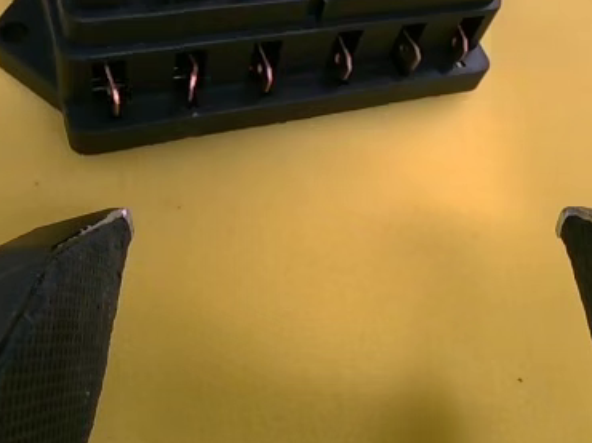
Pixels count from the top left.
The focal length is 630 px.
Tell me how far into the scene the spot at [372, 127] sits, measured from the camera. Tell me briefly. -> It's 5.5 inches away.
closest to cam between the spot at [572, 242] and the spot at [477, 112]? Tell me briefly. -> The spot at [572, 242] is the nearer one.
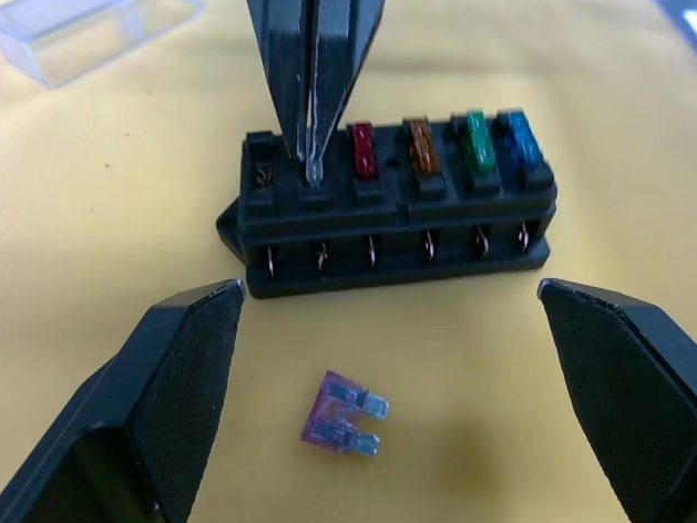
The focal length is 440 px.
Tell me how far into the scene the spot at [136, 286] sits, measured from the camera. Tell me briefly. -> It's 5.3 inches away.
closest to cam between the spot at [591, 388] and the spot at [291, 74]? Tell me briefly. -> The spot at [591, 388] is the nearer one.
